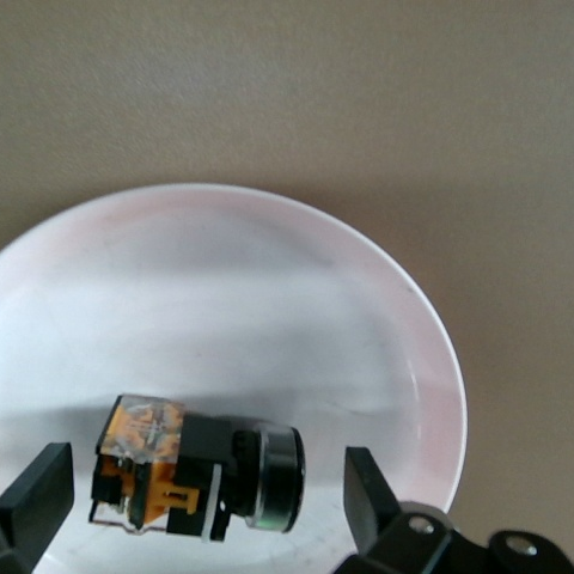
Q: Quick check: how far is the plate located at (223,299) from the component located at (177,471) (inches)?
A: 2.3 in
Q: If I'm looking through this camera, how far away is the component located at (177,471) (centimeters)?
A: 14.2 cm
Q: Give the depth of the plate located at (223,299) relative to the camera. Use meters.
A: 0.162 m
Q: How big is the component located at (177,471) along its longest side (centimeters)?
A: 6.6 cm
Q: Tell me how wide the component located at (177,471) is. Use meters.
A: 0.037 m
